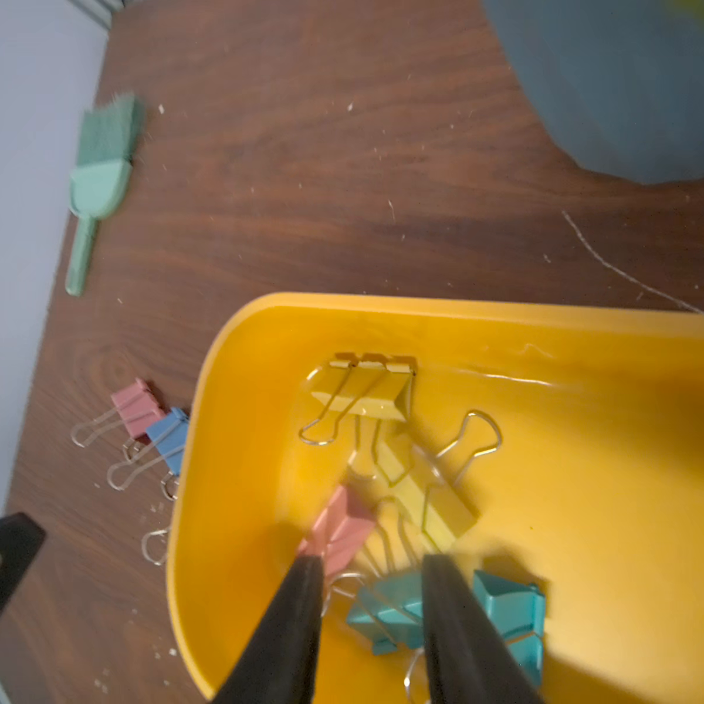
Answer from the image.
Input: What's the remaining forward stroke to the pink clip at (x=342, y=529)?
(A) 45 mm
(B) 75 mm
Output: B
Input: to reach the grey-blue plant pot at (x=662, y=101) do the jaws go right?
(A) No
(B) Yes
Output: B
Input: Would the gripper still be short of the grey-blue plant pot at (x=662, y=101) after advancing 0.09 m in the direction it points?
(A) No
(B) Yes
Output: A
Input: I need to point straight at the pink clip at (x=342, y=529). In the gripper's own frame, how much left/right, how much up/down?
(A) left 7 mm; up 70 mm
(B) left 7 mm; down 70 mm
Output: B
